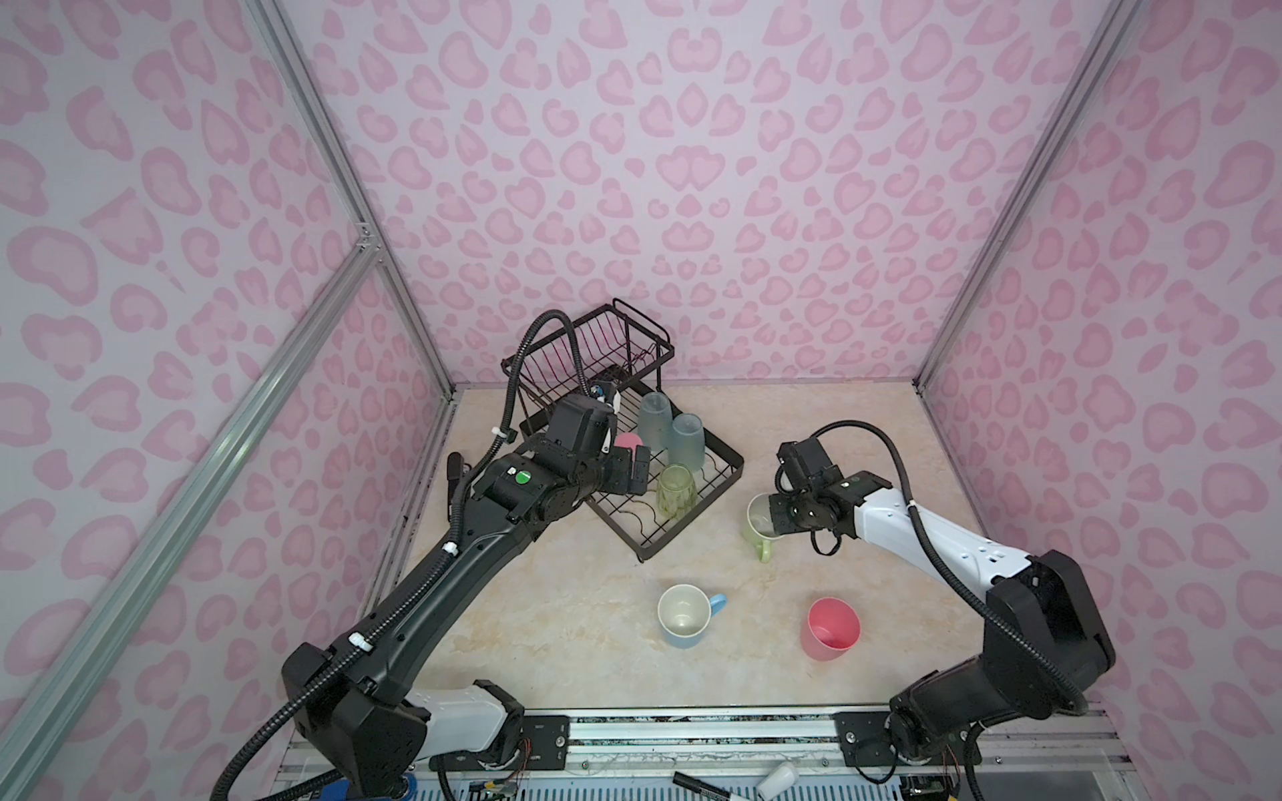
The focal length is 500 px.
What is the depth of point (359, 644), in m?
0.406
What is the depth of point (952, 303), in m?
1.095
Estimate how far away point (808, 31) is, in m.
0.743
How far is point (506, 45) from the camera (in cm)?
75.0
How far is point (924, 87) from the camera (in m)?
0.791
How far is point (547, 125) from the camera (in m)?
0.834
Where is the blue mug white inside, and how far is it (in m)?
(684, 612), 0.860 m
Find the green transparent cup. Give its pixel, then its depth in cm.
(677, 490), 91.7 cm
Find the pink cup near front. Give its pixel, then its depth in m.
(831, 628), 0.848 m
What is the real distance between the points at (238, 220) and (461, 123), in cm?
36.0
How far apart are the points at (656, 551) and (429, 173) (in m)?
0.788
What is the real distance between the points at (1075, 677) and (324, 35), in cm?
120.4
